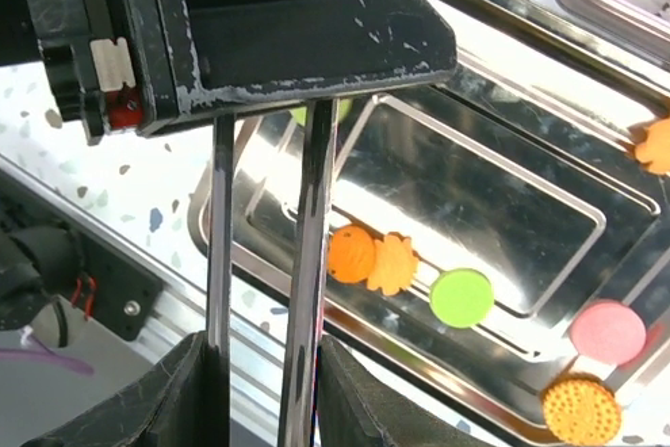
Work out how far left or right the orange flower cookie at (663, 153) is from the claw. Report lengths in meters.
Probably 0.24 m to the right.

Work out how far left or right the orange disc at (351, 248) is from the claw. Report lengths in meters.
Probably 0.06 m to the right.

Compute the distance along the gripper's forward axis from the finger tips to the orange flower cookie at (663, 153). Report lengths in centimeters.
Approx. 18 cm.

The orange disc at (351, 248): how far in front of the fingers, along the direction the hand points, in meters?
Approximately 0.19 m.

